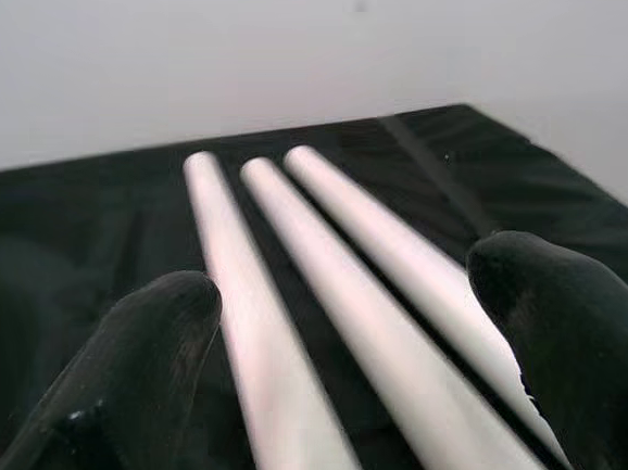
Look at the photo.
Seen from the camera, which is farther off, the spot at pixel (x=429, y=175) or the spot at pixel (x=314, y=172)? The spot at pixel (x=429, y=175).
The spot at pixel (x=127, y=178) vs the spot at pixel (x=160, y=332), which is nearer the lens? The spot at pixel (x=160, y=332).
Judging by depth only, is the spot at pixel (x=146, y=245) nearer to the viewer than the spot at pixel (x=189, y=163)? Yep.
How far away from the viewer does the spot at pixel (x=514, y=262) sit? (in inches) 3.3 inches.
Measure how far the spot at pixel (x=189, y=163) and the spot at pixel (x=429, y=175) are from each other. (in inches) 8.0 inches.
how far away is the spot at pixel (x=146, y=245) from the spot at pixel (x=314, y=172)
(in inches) 5.3 inches.
